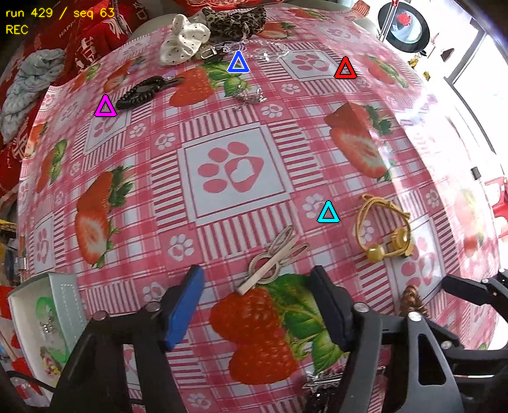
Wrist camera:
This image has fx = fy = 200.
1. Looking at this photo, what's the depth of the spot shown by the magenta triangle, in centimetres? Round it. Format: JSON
{"estimate_cm": 17}
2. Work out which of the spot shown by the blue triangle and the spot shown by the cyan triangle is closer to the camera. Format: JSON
{"estimate": "spot shown by the cyan triangle"}
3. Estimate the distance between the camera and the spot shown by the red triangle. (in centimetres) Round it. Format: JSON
{"estimate_cm": 18}
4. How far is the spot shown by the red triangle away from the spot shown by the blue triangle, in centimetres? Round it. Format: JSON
{"estimate_cm": 14}
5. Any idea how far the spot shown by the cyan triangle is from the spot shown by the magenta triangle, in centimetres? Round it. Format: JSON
{"estimate_cm": 30}
